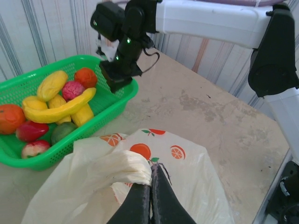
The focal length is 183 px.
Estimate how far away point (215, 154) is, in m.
0.517
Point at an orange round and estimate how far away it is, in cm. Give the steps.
Position in the image: (9, 117)
Opposite edges: (12, 104), (12, 133)
Size in pixels = 133 - 104 = 29 px
Actual size ≈ 7.3 cm
Depth = focal length * actual size / size in pixels = 183 * 7.3 / 29 = 46.1 cm
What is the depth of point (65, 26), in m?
0.610
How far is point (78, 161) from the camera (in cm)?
35.8
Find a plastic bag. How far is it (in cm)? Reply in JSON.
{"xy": [187, 177], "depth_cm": 37.2}
